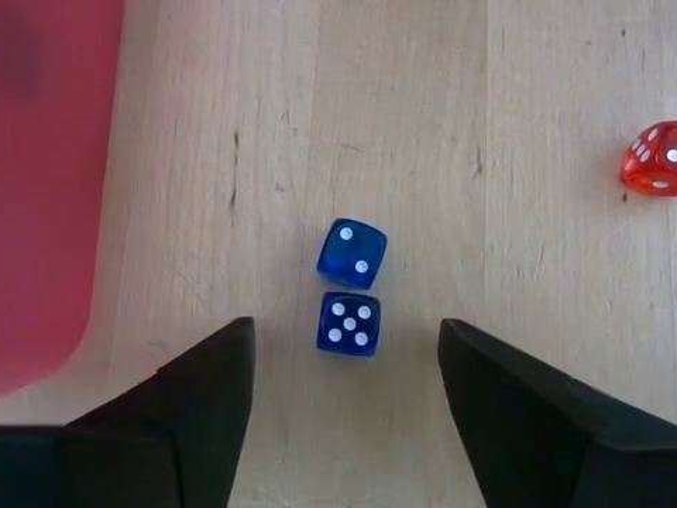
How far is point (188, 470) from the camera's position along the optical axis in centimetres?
6.1

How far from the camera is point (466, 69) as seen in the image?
12.4 centimetres

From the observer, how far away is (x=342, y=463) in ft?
0.348

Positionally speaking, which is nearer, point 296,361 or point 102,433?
point 102,433

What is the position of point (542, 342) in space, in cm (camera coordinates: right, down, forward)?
(4.9, 2.1, 11.4)

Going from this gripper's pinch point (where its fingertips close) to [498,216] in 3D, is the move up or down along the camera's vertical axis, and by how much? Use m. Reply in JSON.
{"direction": "up", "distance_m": 0.030}

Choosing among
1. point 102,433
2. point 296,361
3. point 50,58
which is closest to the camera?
point 102,433

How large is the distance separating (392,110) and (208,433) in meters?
0.090

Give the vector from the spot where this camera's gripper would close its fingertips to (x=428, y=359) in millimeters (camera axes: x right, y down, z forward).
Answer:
(20, 5, 2)

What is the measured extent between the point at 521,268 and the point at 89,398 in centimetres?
11.0

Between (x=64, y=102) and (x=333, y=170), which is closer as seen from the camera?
(x=64, y=102)

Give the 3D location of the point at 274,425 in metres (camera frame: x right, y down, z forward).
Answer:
(-0.015, 0.040, 0.106)

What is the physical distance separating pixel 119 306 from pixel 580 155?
0.123 m

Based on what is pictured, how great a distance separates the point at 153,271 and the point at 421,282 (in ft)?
0.217

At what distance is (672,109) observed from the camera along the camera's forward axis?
0.414 feet

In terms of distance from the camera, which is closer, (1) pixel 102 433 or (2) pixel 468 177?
(1) pixel 102 433

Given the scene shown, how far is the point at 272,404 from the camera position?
0.107 metres

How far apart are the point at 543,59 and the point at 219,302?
4.19 inches

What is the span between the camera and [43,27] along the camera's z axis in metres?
0.078

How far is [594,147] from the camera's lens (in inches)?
4.84

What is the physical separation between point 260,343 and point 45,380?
0.172 ft

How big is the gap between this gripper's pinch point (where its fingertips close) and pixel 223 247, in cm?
3.7

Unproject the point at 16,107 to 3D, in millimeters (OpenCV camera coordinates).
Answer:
(-53, -24, 71)

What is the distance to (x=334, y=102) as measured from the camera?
120 millimetres

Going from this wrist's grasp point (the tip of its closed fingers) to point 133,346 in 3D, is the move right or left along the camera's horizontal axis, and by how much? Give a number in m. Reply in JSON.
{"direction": "left", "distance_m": 0.051}

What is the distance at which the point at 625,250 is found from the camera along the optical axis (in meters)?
0.119

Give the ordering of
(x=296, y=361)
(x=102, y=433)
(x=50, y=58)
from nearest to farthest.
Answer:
(x=102, y=433)
(x=50, y=58)
(x=296, y=361)
